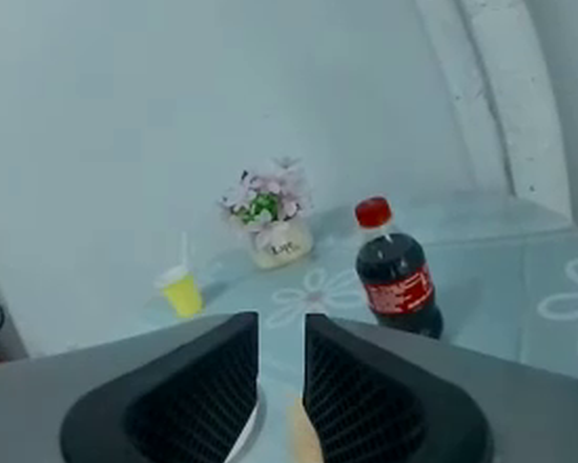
Q: distance between the surface at 135,207 and the surface at 118,262? [metres] Just the number.

0.236

camera to the surface at 534,36 distance pls
[metres] Just the number.

0.326

What distance separates the surface at 66,154 from the surface at 534,36? [metres] Just the number.

1.325

Is it more than 0.5 meters from the camera to the surface at 118,262? True or false?

true

I need to know: is the surface at 305,234 over 1 meter from the camera? True or false?

false

Tell me whether the surface at 66,154 is closer to the camera than the surface at 221,434. True or false?

false

How far does the camera sit from the surface at 135,207? [metres] Just the number.

1.018

